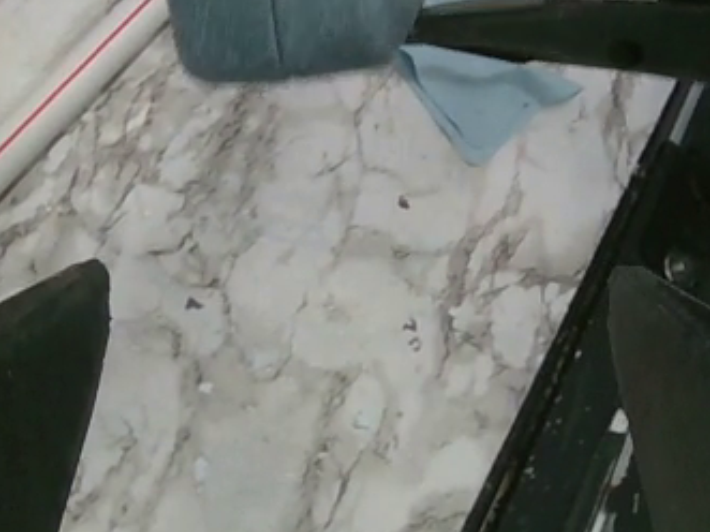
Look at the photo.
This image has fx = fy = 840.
the surface at (x=593, y=33) / the surface at (x=37, y=219) distance	33.4 centimetres
estimated depth of the surface at (x=275, y=363)	48.9 centimetres
the surface at (x=224, y=18) to the surface at (x=698, y=473) straight line	9.2 centimetres
distance from camera to the surface at (x=224, y=18)	12.6 centimetres
